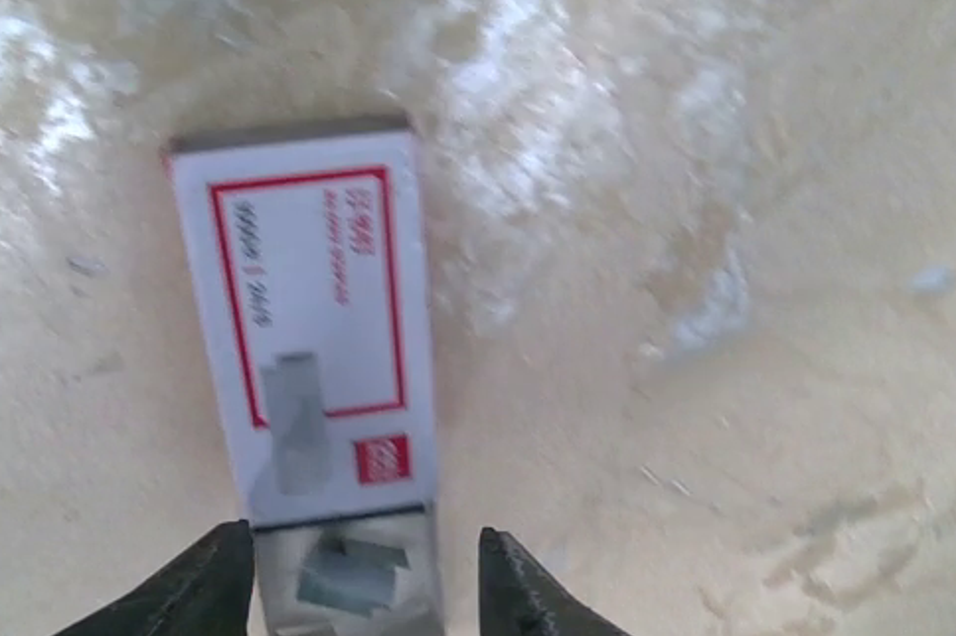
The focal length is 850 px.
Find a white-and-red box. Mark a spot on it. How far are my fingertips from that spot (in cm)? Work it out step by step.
Where the fingertips would meet: pixel (364, 546), depth ≈ 14.8 cm
White-and-red box: pixel (295, 192), depth ≈ 12.6 cm
Ahead = object depth - fingertip depth = 12.6 - 14.8 = -2.2 cm
Right of the fingertips ≈ -0.9 cm
Down from the fingertips ≈ -5.6 cm
Total distance = √(ahead² + right² + down²) = √((-2.2)² + (-0.9)² + (-5.6)²) = 6.1 cm
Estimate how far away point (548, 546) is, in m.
0.190
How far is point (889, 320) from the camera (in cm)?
17.4
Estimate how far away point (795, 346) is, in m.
0.174
